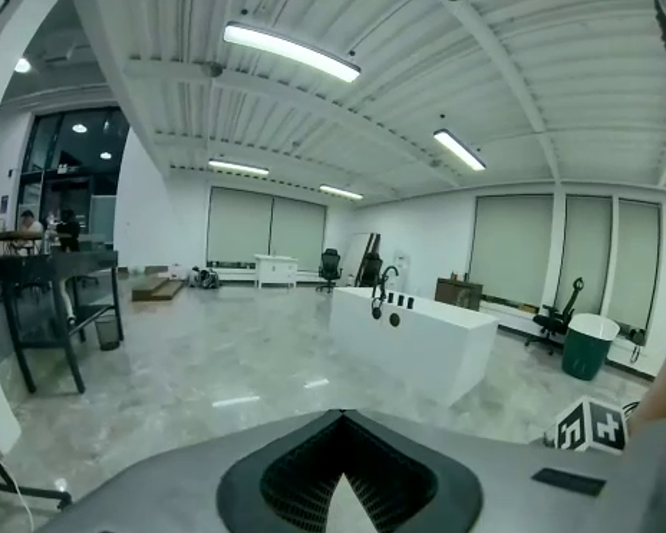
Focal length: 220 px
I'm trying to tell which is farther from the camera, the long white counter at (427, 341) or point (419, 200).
point (419, 200)

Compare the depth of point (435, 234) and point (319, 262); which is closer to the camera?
point (435, 234)

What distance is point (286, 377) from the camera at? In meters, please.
around 1.40 m

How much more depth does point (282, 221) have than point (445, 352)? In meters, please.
around 4.72 m

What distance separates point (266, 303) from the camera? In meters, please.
around 3.62 m

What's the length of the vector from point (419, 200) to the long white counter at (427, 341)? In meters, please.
around 4.63 m

